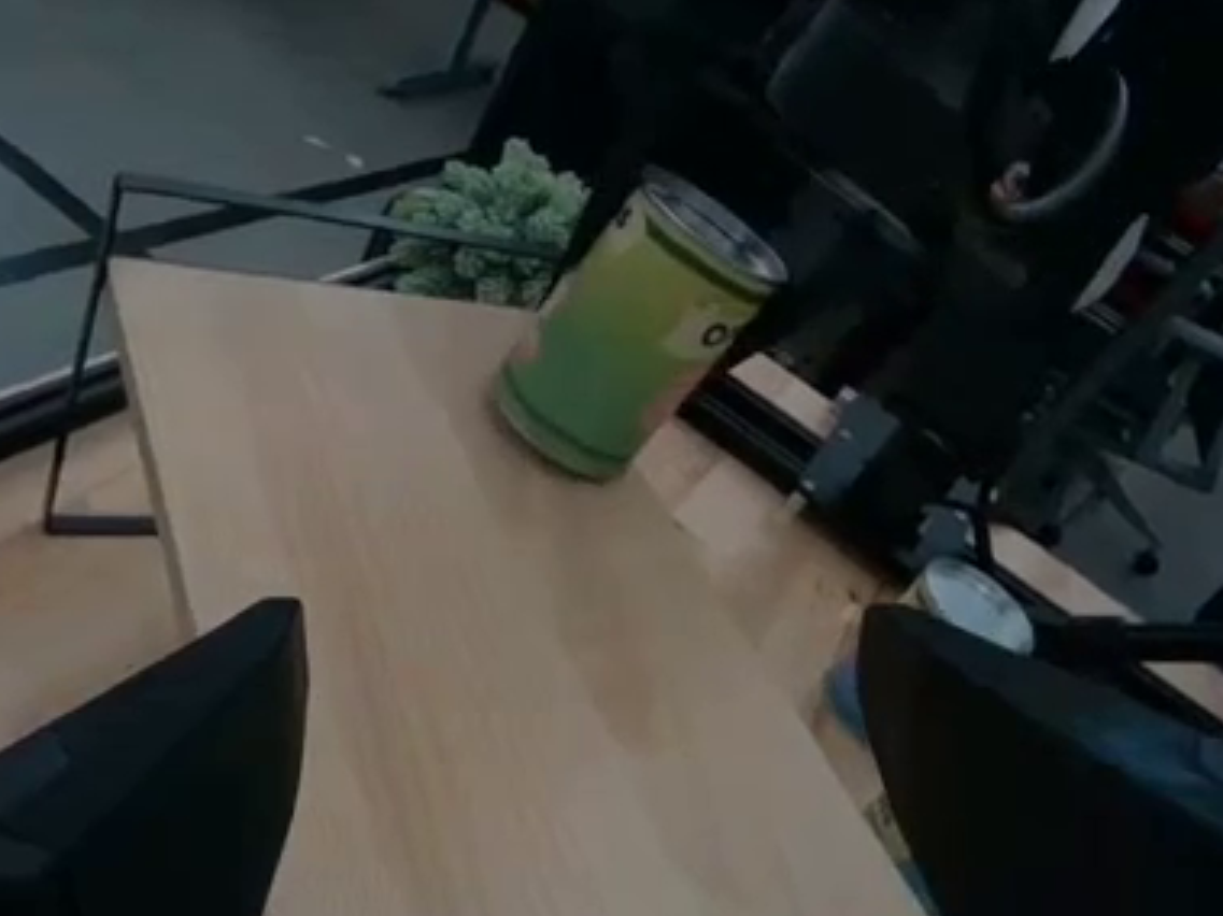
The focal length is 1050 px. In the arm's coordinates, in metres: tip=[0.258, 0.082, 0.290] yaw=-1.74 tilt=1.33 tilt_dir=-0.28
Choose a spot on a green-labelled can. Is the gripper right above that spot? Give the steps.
Green-labelled can: pixel (637, 324)
Spot straight below the gripper: below the picture
Offset right in the picture ≈ 0.071 m
Offset up in the picture ≈ 0.261 m
Picture right, in the arm's axes = (cos(yaw), sin(yaw)) = (cos(-1.74), sin(-1.74)) = (-0.168, -0.986)
Picture up, in the arm's axes = (-sin(yaw), cos(yaw)) = (0.986, -0.168)
Move = offset right × picture right + offset up × picture up = 0.071 × (-0.168, -0.986) + 0.261 × (0.986, -0.168) = (0.245, -0.114) m
New position = tip + move = (0.258, 0.082) + (0.245, -0.114) = (0.503, -0.032) m
Distance to move = √(0.245² + (-0.114)²) = 0.270 m
Lined up (within 0.02 m)? 0.270 ≥ 0.02, so no
